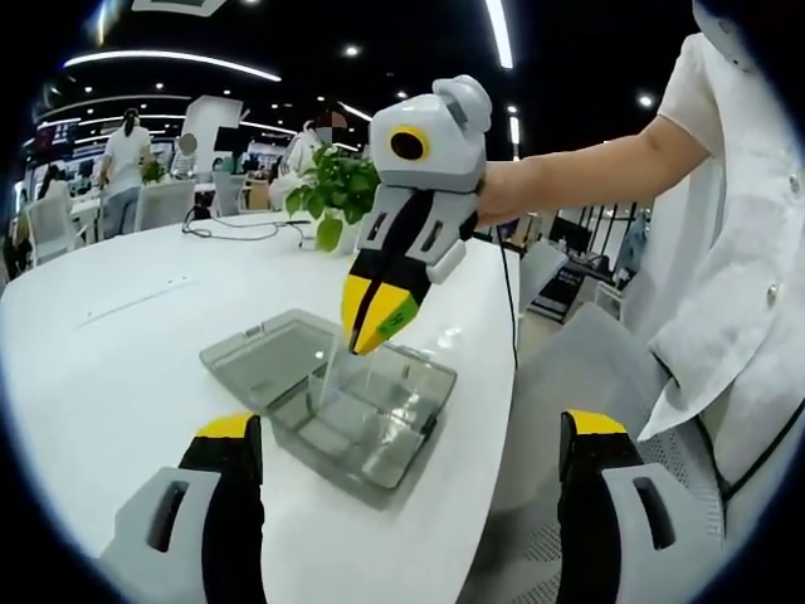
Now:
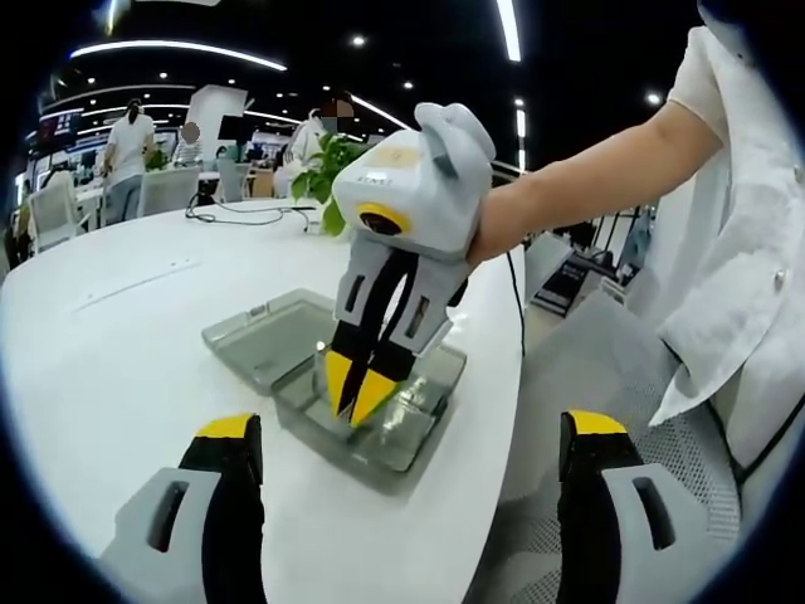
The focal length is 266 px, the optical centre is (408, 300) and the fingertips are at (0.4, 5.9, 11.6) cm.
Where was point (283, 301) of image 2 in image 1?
[278, 321]
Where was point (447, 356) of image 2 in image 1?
[438, 374]
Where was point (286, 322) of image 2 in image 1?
[280, 342]
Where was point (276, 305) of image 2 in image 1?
[271, 325]
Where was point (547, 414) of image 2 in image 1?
[538, 428]
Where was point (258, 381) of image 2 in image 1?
[254, 402]
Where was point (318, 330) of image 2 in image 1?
[312, 349]
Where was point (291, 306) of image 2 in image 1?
[285, 326]
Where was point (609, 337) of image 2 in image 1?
[601, 349]
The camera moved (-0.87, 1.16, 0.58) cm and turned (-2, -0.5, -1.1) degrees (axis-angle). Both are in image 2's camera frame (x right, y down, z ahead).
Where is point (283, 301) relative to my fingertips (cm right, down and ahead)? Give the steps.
Same point in image 1: (278, 321)
Lens distortion: small
With the camera's turn undone = (278, 321) rotated by (2, 0.5, 1.1) degrees = (281, 309)
Parallax in y = 309 − 301 = 8 px, too small to triangulate
Depth ≈ 30.8 cm
Right of the camera ≈ -15.7 cm
Down from the camera ≈ 0.1 cm
Offset = (right, down, depth) − fingertips = (-15.7, 0.1, 30.8) − (0.4, 5.9, 11.6) = (-16.1, -5.8, 19.2) cm
Would the fingertips close on that exact spot? no
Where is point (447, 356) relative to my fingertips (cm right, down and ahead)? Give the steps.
Same point in image 1: (438, 374)
Lens distortion: small
With the camera's turn undone = (438, 374) rotated by (2, 0.5, 1.1) degrees = (439, 365)
Parallax in y = 365 − 356 = 9 px, too small to triangulate
Depth ≈ 27.4 cm
Right of the camera ≈ 4.1 cm
Down from the camera ≈ 5.9 cm
Offset = (right, down, depth) − fingertips = (4.1, 5.9, 27.4) − (0.4, 5.9, 11.6) = (3.7, 0.0, 15.8) cm
Would the fingertips close on that exact spot? no
